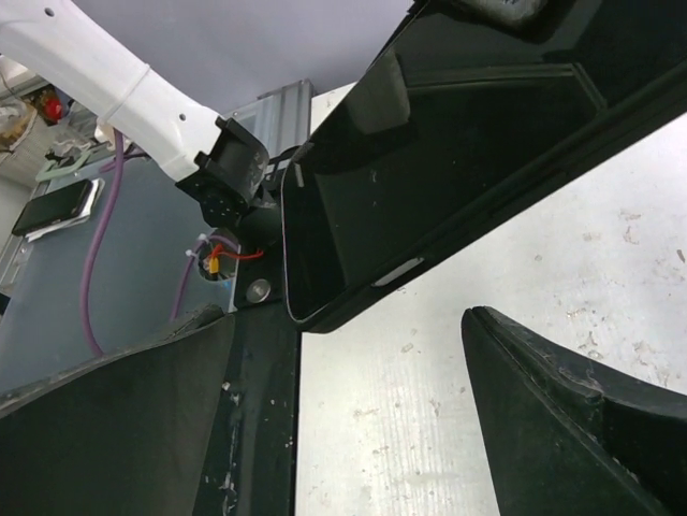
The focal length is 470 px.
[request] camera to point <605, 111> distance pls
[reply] It's about 0.081 meters away.
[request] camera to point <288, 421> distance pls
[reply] It's about 0.430 meters away.
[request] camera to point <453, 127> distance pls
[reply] It's about 0.113 meters away.
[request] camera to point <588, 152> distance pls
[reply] It's about 0.086 meters away.
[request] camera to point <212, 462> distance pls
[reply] It's about 0.437 meters away.
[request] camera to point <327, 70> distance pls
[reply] It's about 0.719 meters away.
